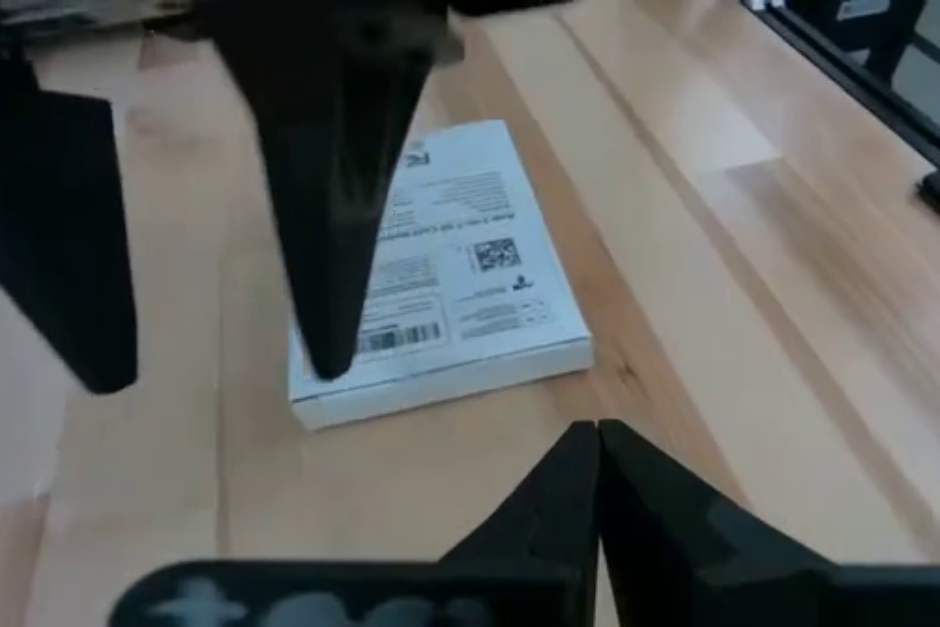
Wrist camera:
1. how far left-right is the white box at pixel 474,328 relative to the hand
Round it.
0.03 metres to the left.
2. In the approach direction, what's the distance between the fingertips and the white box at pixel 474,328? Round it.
0.07 metres.
